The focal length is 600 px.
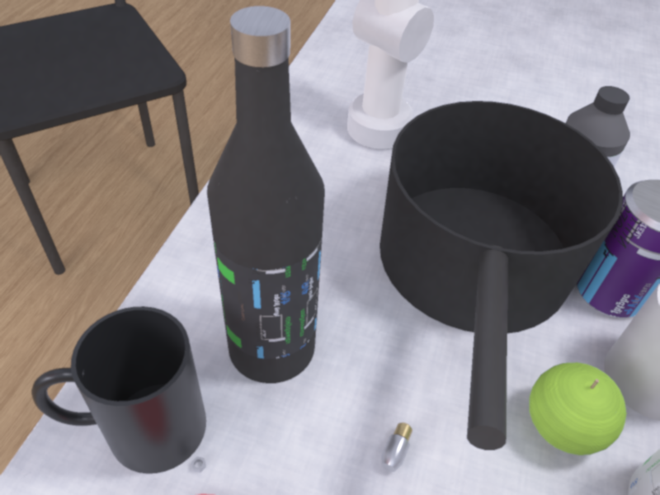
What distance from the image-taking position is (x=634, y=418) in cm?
49.8

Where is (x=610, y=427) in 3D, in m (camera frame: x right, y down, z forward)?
(0.202, 0.130, 0.434)

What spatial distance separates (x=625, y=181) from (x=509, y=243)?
19.3 cm

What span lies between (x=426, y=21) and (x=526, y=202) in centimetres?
21.8

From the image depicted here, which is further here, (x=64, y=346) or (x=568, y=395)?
(x=64, y=346)

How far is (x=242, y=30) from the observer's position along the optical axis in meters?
0.294

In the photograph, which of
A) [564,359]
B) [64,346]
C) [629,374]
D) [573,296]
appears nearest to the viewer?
[629,374]

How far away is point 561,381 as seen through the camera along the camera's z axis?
1.477 ft

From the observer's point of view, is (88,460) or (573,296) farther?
(573,296)

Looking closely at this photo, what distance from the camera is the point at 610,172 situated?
20.97 inches

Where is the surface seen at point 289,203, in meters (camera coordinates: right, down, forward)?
(-0.024, -0.026, 0.359)

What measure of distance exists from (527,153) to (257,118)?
377mm

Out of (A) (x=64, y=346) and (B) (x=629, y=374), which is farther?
(A) (x=64, y=346)

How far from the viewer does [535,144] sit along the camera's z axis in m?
0.604

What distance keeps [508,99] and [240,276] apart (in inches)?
21.26

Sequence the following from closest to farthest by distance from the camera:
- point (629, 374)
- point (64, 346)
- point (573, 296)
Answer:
point (629, 374) < point (573, 296) < point (64, 346)

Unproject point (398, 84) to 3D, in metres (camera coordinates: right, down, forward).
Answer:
(0.075, -0.180, 0.664)

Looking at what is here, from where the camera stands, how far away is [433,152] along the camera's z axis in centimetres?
62.0

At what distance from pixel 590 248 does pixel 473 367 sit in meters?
0.175

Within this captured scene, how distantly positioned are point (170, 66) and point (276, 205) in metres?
1.144

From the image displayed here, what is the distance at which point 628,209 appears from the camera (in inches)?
19.51

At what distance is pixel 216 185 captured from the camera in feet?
1.205

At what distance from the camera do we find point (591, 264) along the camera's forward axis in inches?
21.90
